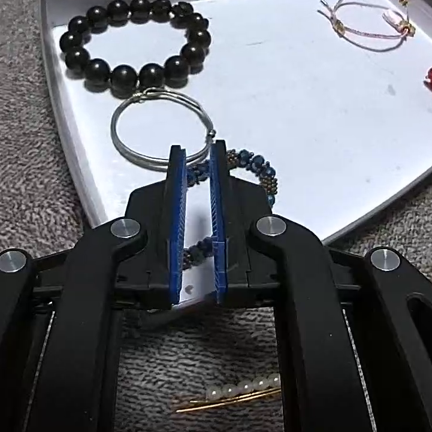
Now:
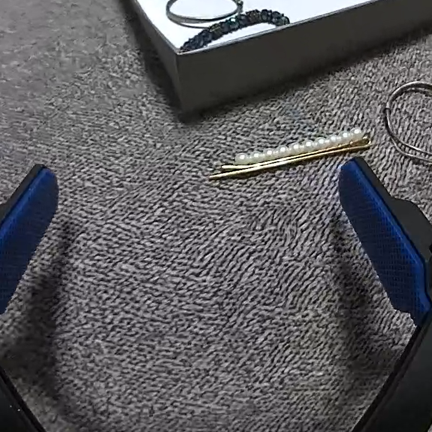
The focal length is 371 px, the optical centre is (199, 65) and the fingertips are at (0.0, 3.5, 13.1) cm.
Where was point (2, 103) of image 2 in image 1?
out of view
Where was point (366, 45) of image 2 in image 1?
[367, 222]
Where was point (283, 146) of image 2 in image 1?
[263, 376]
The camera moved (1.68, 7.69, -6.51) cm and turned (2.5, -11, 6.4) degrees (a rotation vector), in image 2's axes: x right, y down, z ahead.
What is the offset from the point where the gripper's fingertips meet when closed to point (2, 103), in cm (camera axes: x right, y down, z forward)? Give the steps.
In image 1: out of view, so can't triangulate
Depth ≈ 18.7 cm
Right of the camera ≈ -11.1 cm
Down from the camera ≈ 2.2 cm
Offset = (right, down, depth) - fingertips = (-11.1, 2.2, 18.7) - (0.0, 3.5, 13.1) = (-11.1, -1.3, 5.6) cm
Is that point where the fingertips would close? no
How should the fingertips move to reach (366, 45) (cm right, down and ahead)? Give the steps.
In image 1: (367, 222)
Lens distortion: too large to triangulate
Depth ≈ 18.7 cm
Right of the camera ≈ 9.1 cm
Down from the camera ≈ -1.1 cm
Offset = (right, down, depth) - fingertips = (9.1, -1.1, 18.7) - (0.0, 3.5, 13.1) = (9.1, -4.6, 5.6) cm
Is that point where the fingertips would close? no
